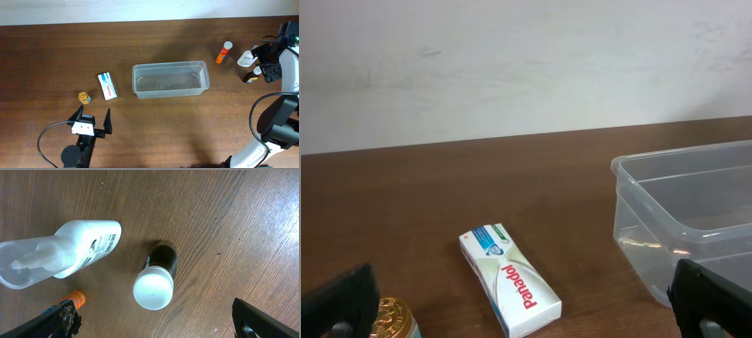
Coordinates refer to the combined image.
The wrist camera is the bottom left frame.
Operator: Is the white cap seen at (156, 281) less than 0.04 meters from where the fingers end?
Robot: Yes
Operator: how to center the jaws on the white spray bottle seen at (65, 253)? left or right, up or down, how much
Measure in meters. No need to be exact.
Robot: left 0.07, up 0.02
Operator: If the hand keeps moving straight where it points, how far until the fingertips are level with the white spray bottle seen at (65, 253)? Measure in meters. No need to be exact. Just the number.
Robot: 0.04
